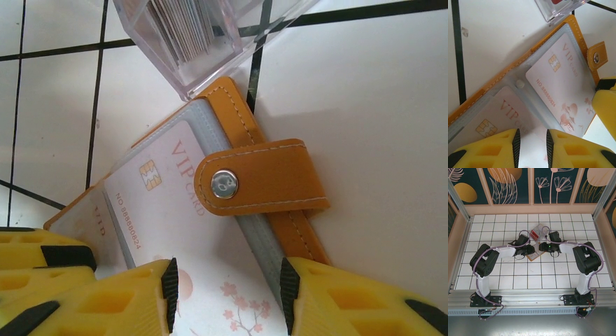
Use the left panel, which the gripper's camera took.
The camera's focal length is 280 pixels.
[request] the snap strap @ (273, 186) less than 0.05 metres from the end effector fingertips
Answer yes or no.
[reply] Yes.
